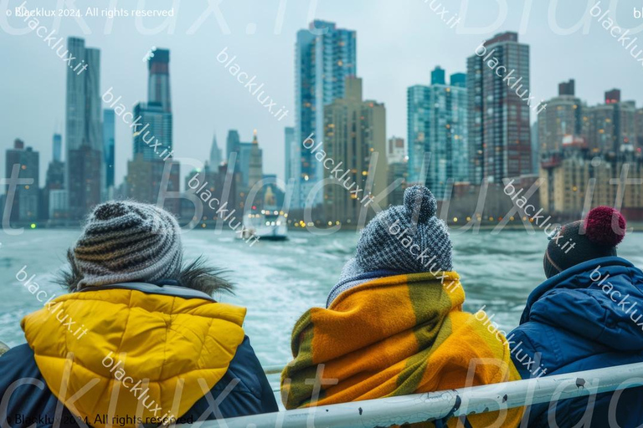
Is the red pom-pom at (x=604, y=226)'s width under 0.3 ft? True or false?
false
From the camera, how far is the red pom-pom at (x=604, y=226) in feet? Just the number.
6.7
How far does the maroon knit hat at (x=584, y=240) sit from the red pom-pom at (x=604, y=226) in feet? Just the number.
0.2
